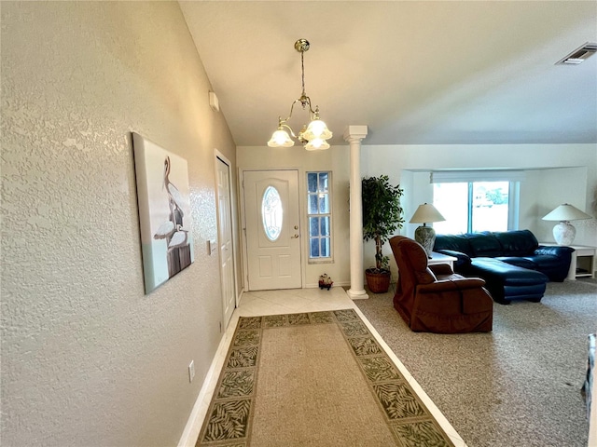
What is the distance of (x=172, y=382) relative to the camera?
1.32 metres

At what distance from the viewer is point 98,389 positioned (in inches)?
31.1

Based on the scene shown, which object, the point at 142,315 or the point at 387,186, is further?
the point at 387,186

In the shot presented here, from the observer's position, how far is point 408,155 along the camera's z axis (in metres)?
4.04

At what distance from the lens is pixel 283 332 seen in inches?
101

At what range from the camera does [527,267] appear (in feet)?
11.8

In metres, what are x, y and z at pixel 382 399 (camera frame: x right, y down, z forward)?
(0.60, 1.25, 1.67)

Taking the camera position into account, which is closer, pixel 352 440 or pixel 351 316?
pixel 352 440

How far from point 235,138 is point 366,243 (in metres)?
2.71

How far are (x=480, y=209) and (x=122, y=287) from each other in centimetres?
591

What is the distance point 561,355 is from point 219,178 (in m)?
3.67

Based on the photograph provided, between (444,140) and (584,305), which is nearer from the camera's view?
(584,305)

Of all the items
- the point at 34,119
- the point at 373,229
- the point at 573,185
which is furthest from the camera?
the point at 573,185

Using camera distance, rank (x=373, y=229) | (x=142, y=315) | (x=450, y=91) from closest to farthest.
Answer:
(x=142, y=315) < (x=450, y=91) < (x=373, y=229)

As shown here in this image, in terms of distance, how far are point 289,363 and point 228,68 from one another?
9.12 feet

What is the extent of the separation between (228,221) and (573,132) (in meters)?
5.61

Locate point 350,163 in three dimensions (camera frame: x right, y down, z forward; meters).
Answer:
(0.78, -0.91, 3.56)

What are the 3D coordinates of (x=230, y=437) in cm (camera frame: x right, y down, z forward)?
(-41, 131, 144)

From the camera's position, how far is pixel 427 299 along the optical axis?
2.44 metres

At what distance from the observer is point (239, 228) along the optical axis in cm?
379

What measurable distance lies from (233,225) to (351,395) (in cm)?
239

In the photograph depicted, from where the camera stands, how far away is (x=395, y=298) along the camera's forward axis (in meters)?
3.06

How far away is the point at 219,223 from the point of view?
2.52 meters
